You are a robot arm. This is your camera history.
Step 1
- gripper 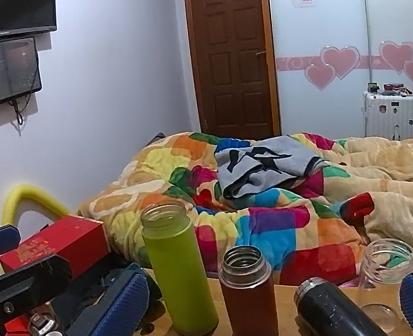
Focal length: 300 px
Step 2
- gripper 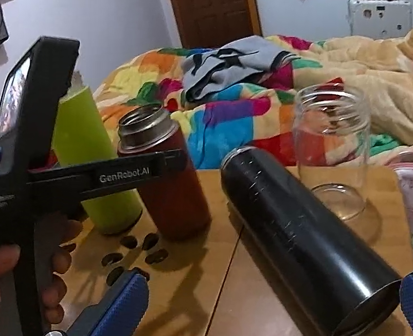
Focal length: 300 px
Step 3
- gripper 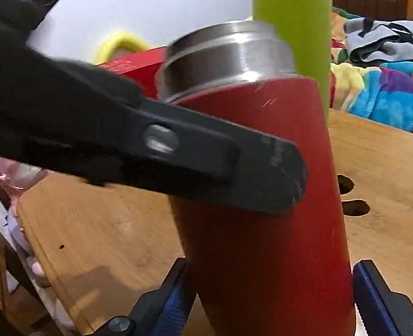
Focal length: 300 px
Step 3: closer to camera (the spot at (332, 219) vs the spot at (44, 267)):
the spot at (332, 219)
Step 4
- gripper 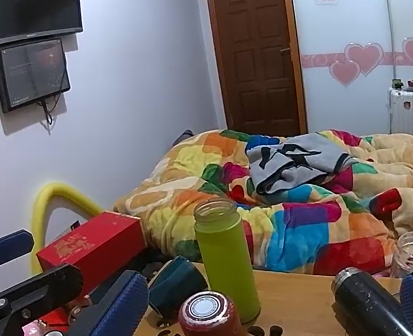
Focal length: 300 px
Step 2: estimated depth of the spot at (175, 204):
0.28 m
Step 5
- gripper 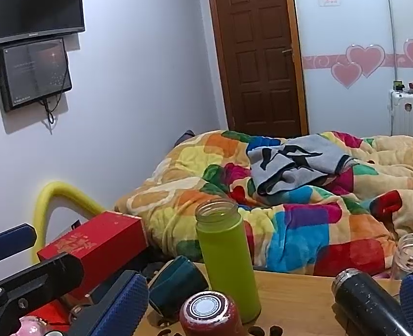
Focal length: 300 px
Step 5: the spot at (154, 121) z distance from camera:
2.23 m
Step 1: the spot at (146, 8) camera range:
2.34 m
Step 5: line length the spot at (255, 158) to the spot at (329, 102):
1.37 m
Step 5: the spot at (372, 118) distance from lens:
2.00 m
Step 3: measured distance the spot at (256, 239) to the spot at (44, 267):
0.20 m
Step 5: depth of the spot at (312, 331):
0.35 m
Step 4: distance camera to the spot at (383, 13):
1.68 m
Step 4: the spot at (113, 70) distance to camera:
1.85 m
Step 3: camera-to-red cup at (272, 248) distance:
0.08 m
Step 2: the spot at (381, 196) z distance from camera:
0.27 m
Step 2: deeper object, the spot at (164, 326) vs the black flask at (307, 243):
the spot at (164, 326)
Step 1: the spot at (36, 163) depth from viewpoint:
1.43 m
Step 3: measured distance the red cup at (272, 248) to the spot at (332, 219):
0.02 m
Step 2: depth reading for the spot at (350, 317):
0.14 m
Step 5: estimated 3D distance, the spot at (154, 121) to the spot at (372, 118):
1.63 m
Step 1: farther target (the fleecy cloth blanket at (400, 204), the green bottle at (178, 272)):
the fleecy cloth blanket
